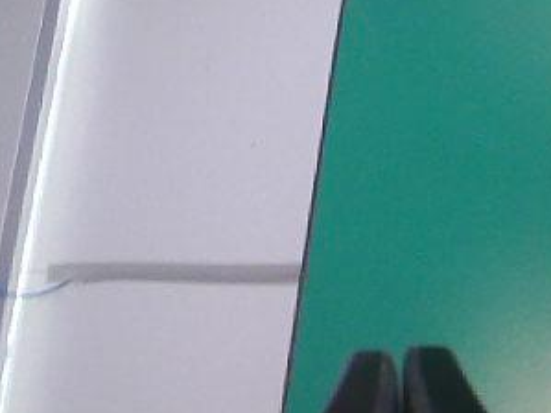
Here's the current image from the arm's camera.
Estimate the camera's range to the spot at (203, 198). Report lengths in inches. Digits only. 36.8
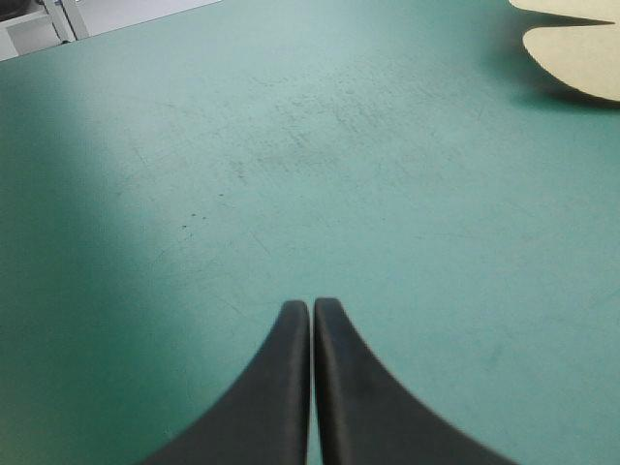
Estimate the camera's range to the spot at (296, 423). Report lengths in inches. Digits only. 2.7
